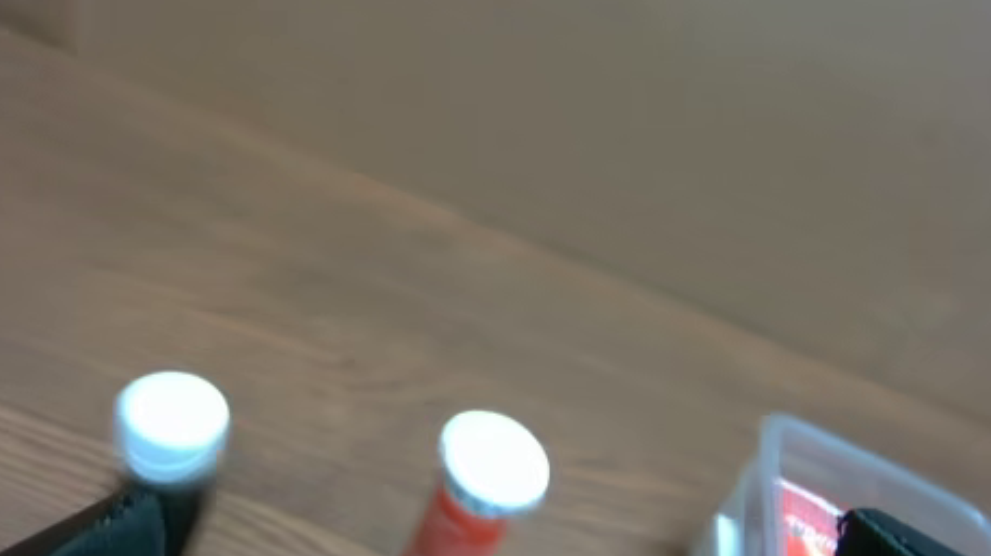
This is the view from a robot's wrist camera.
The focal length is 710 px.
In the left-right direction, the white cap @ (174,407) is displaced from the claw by 9.9 centimetres left.
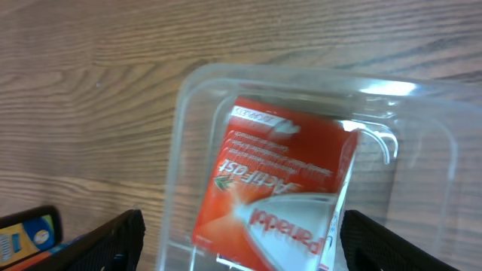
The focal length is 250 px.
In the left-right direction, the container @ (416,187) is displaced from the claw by 12.6 centimetres right.
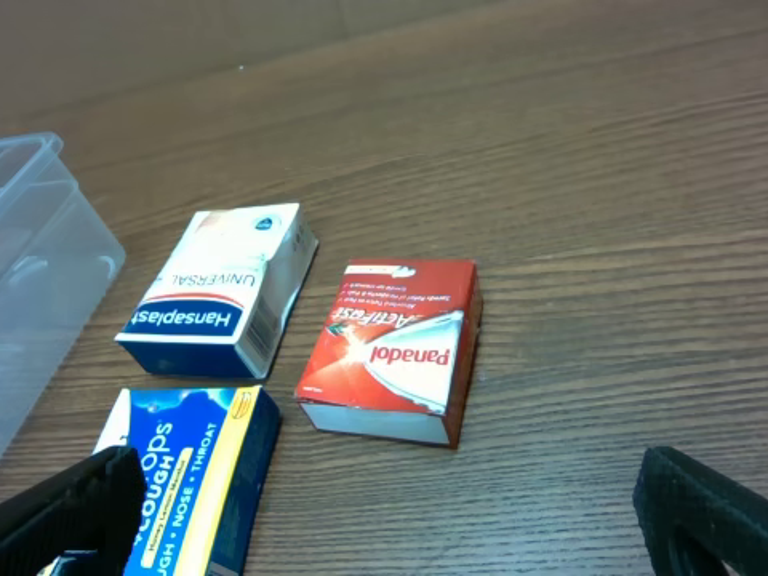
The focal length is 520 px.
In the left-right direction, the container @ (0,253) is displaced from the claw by 21.7 centimetres left.
